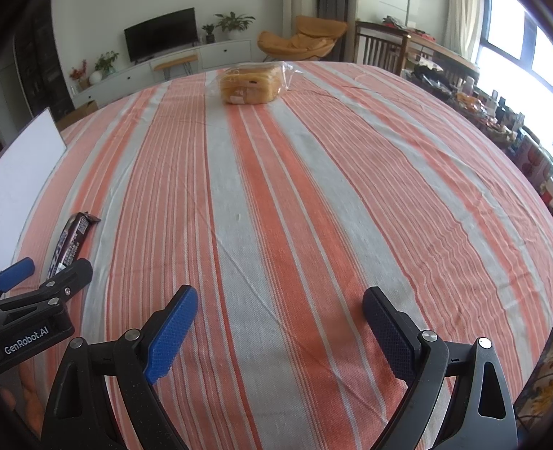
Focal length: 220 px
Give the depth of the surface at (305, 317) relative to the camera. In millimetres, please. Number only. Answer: 109
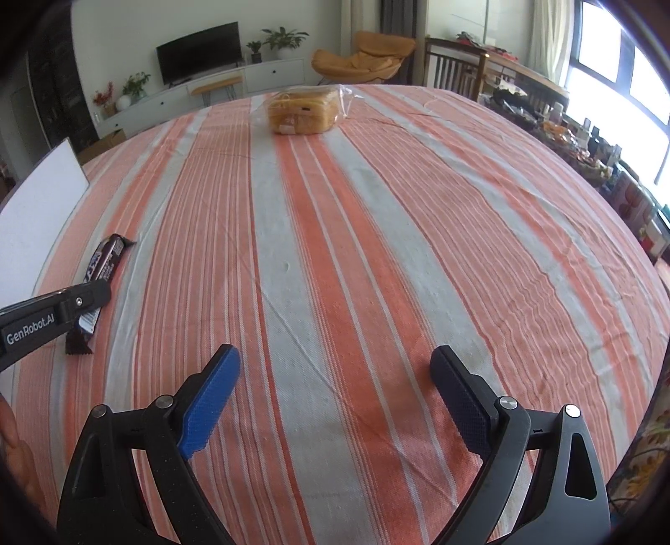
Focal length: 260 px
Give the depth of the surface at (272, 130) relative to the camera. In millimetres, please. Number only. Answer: 268
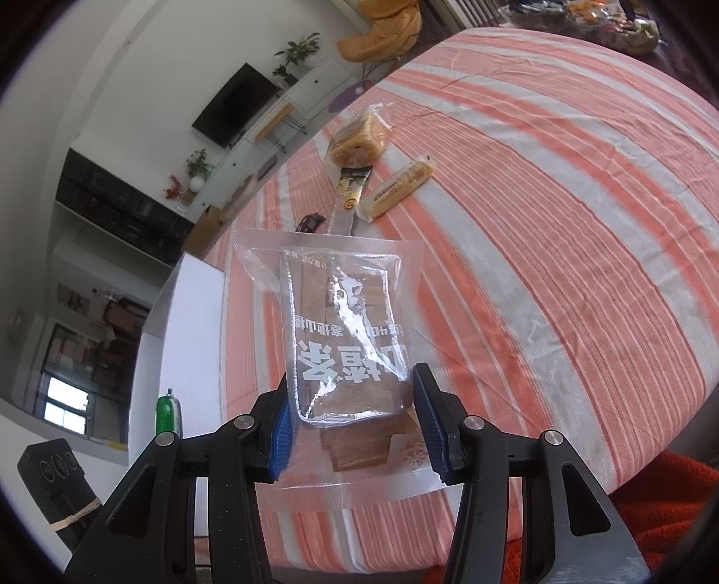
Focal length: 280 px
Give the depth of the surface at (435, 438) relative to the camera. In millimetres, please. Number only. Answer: 79
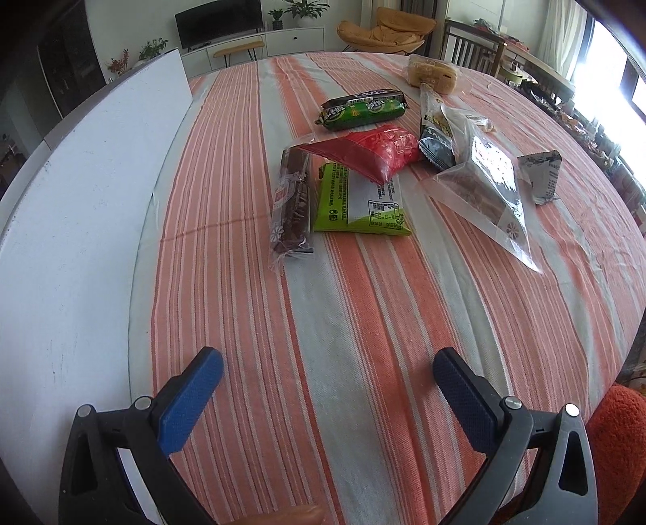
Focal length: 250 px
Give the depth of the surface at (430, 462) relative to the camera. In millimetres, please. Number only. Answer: 86
